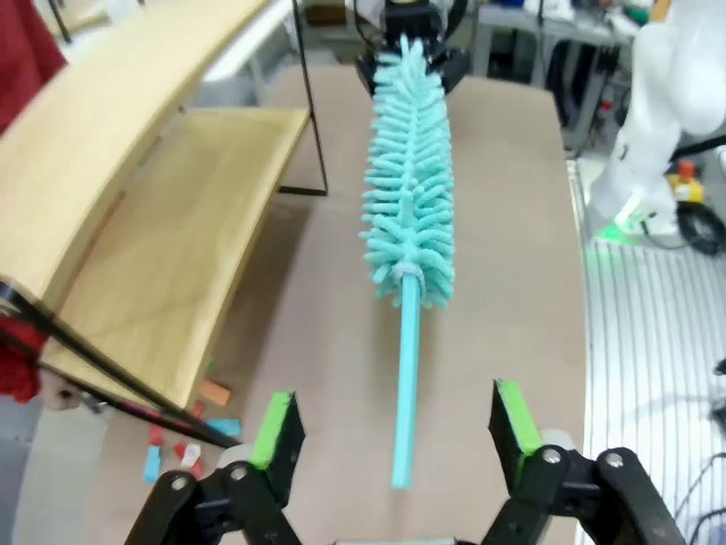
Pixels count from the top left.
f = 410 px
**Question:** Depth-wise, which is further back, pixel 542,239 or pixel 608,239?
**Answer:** pixel 608,239

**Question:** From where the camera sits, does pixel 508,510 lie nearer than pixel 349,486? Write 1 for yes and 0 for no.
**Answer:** 1

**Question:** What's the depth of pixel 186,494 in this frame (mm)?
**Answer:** 87

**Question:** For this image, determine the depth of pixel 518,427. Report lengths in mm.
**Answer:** 112

